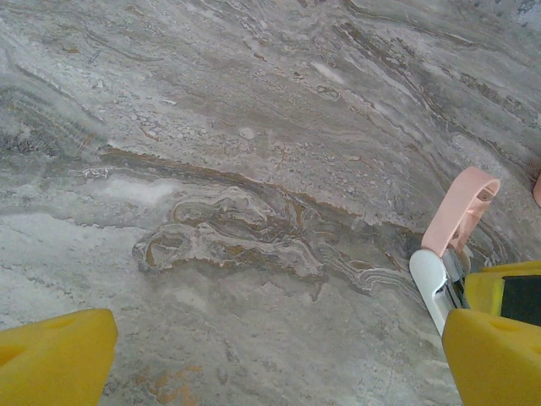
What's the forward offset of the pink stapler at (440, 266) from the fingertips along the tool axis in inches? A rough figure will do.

4 in

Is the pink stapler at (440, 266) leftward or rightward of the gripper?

right

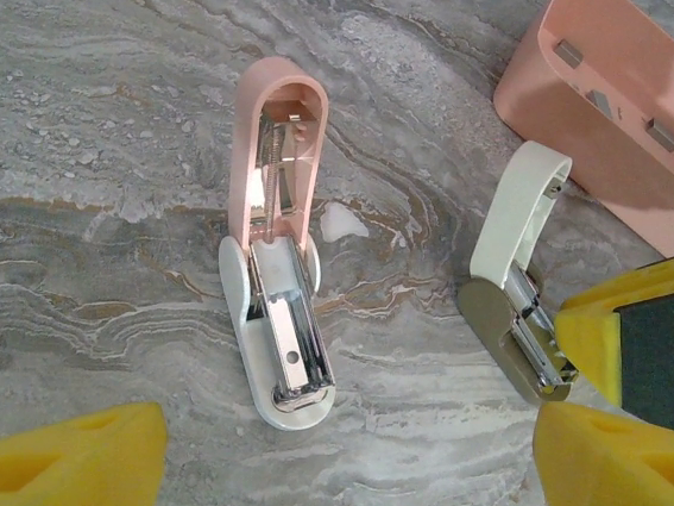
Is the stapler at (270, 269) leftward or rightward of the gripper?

left

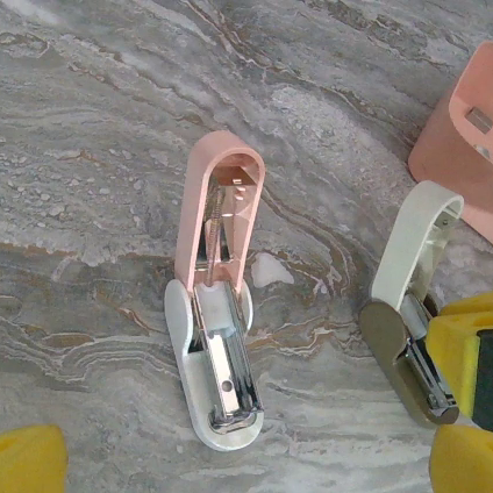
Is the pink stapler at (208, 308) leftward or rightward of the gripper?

left

